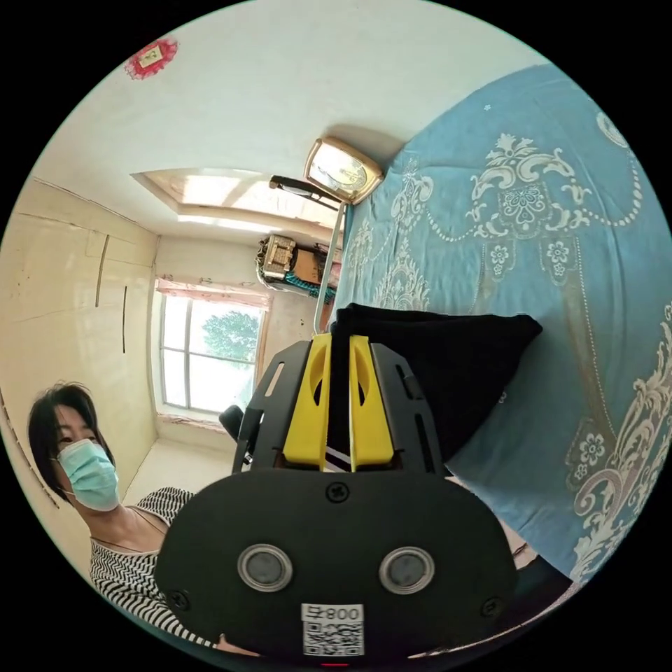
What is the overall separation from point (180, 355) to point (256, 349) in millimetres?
2061

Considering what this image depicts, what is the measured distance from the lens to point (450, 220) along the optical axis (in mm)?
485

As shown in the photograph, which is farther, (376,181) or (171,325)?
(171,325)

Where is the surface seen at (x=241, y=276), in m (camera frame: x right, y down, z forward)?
(-2.030, -1.329, 3.659)

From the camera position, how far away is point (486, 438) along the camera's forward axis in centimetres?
29.5

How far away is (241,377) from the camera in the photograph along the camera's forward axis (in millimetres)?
4469

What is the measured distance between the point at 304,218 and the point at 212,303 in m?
2.810

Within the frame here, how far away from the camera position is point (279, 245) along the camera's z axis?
9.296 feet

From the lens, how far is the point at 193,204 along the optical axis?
1.921 m

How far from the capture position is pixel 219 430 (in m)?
4.195

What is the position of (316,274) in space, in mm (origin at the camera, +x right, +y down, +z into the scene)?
(-405, -1176, 3321)

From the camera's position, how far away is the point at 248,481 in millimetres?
45

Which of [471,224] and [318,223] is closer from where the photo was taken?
[471,224]

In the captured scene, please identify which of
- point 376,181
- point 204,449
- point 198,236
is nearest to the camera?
point 376,181

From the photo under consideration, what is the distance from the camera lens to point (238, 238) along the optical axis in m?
3.244

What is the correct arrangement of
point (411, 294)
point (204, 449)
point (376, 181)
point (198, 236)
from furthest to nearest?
point (204, 449) → point (198, 236) → point (376, 181) → point (411, 294)

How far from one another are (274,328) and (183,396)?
3.309 meters

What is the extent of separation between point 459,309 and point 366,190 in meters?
1.140

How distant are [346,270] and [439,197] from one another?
0.861 metres

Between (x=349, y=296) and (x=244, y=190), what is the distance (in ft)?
5.933

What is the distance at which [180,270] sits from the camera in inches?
127.24

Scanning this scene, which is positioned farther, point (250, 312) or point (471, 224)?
point (250, 312)

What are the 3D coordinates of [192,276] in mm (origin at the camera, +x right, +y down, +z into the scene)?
(-3089, -1354, 3349)
